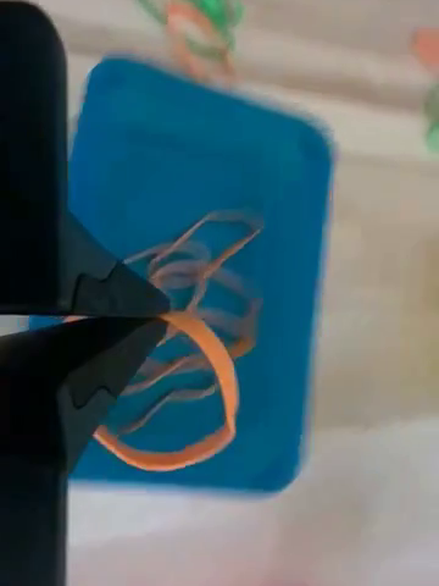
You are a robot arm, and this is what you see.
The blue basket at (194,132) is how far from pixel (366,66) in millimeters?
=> about 171 mm
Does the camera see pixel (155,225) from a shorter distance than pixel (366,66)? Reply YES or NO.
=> YES
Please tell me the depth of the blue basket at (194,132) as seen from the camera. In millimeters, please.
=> about 231 mm
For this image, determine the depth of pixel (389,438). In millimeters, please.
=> about 271 mm
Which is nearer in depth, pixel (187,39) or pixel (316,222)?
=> pixel (316,222)
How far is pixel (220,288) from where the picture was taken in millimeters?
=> about 243 mm
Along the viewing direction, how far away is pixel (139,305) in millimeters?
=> about 87 mm
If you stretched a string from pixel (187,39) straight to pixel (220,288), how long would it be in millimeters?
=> about 171 mm
